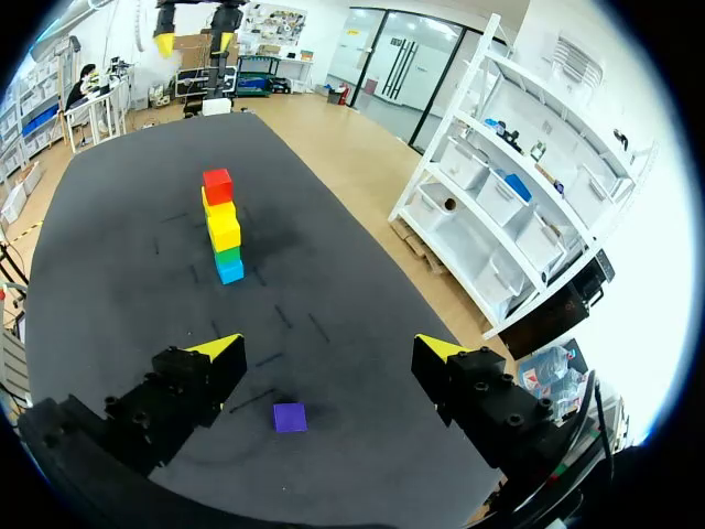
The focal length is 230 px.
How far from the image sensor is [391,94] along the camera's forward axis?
2.811 m

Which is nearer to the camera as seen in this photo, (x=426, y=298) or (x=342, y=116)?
(x=426, y=298)

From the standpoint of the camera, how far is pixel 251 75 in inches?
100.83

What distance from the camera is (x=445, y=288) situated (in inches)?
57.49

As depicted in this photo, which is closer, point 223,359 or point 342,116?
point 223,359

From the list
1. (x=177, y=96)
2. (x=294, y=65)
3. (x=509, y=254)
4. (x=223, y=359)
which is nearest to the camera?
(x=223, y=359)

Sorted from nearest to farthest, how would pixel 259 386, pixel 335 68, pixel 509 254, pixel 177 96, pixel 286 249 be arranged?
pixel 259 386 → pixel 286 249 → pixel 509 254 → pixel 177 96 → pixel 335 68

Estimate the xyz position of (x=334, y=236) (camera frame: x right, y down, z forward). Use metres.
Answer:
(-0.006, -0.035, 0.396)

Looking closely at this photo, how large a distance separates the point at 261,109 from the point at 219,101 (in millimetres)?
665

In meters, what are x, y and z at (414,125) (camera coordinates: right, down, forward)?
(1.104, -1.891, 2.825)

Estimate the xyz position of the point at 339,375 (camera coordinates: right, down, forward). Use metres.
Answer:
(0.003, 0.142, 0.253)

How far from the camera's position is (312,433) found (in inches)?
7.83

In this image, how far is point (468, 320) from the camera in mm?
1337

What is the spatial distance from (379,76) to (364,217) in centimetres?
279.3

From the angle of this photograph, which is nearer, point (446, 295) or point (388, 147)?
point (446, 295)

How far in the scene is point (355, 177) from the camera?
1.968 metres

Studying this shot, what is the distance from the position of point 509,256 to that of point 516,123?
3.074 ft

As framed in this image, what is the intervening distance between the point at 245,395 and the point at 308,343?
10.1cm

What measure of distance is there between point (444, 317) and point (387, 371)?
1208 millimetres

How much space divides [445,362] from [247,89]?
4048 millimetres

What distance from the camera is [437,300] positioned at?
1.373 meters

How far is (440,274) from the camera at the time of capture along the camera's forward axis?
1.524 metres

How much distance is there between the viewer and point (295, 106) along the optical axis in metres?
2.825
